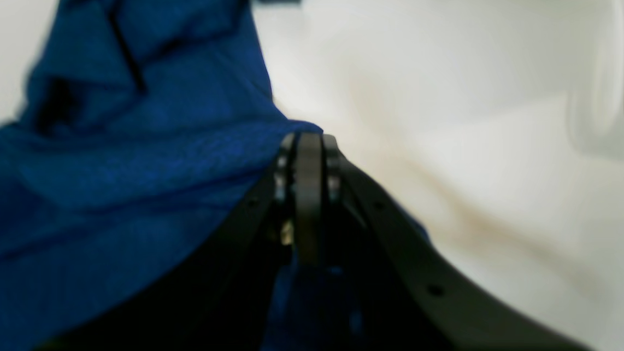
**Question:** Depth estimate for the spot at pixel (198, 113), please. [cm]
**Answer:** 16.4cm

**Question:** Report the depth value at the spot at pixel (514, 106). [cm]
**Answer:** 15.9cm

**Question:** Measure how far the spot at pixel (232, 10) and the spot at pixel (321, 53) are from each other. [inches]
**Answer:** 2.3in

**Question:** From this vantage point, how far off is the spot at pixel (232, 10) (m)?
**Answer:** 0.174m

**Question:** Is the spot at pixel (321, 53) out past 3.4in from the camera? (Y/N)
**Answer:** Y

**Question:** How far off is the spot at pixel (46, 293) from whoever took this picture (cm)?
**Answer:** 16.0cm

